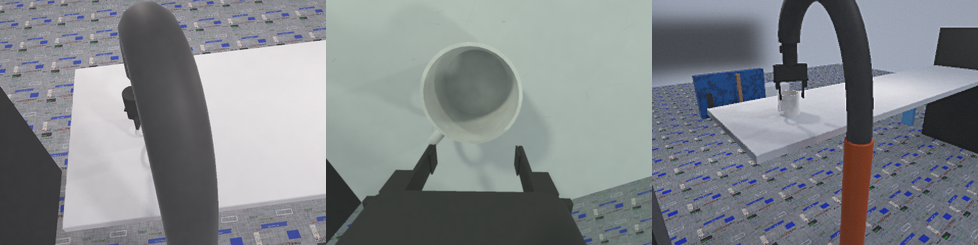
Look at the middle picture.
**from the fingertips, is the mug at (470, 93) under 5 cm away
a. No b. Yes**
a

